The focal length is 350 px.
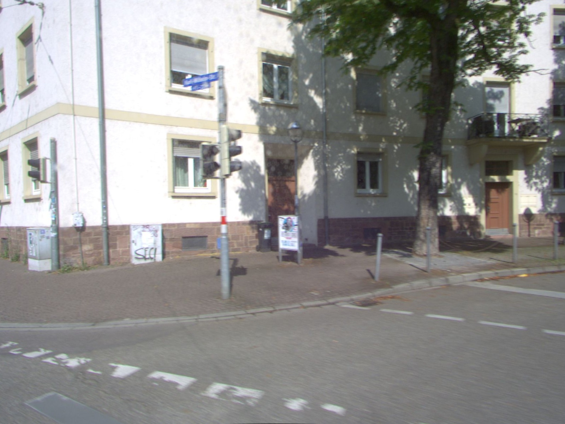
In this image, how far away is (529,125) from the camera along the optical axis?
47.4 ft

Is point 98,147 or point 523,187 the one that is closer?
point 98,147

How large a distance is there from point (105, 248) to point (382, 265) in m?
7.25

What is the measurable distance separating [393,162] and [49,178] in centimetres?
1159

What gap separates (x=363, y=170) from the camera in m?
15.8

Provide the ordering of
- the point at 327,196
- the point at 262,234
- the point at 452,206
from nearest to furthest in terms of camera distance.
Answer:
the point at 262,234, the point at 327,196, the point at 452,206

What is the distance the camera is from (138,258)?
9.33m

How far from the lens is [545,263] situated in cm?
911

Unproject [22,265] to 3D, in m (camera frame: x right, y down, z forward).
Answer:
(-7.25, 1.43, 9.42)

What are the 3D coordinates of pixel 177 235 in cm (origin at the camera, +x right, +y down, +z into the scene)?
(-316, 68, 1025)

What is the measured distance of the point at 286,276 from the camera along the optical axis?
8.01 metres

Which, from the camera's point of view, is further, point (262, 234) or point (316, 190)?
point (316, 190)

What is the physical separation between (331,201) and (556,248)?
7.36 meters

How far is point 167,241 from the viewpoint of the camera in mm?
10105

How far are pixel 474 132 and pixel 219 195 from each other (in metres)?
11.0

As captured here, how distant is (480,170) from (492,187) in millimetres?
1057

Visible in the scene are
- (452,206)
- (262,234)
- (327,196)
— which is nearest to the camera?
(262,234)

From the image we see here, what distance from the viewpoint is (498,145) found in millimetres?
14929

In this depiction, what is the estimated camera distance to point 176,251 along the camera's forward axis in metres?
10.3

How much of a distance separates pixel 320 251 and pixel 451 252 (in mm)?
3956

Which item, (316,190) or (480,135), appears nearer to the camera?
(316,190)

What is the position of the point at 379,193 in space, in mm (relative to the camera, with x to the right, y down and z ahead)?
(3713, -679, 13456)

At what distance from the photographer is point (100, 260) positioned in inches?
358
